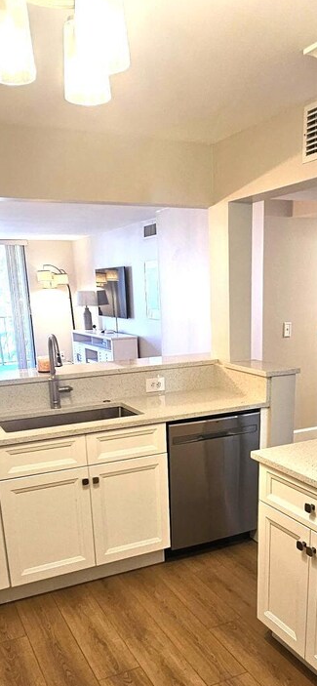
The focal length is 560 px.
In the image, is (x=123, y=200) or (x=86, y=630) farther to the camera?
(x=123, y=200)

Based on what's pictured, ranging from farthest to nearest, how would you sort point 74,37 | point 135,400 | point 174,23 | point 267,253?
point 267,253
point 135,400
point 174,23
point 74,37

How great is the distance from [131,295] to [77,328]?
8.39 ft

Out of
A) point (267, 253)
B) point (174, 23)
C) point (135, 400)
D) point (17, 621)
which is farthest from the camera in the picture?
point (267, 253)

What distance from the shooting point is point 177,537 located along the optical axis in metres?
3.09

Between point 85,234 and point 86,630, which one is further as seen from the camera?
point 85,234

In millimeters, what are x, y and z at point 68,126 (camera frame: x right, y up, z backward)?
(-460, 1090, -3234)

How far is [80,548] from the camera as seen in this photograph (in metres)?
2.83

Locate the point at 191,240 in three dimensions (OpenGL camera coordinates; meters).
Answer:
(0.34, 0.96, -5.88)

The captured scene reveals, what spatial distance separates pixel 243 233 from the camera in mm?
3612

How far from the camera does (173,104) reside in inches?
120

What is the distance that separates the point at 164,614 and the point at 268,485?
3.10 ft

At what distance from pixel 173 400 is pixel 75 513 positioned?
0.93 metres

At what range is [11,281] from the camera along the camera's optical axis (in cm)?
940

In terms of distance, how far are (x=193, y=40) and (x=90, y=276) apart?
7.40 m

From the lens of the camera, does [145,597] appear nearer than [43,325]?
Yes

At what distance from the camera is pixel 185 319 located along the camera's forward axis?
6.04m

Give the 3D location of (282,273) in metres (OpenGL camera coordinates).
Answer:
(1.08, 0.56, -5.01)

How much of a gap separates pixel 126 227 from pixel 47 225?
100cm

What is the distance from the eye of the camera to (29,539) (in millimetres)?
2715

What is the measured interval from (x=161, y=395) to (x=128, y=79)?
1.68 meters

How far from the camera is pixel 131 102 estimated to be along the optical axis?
3000 millimetres

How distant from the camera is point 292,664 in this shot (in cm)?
215
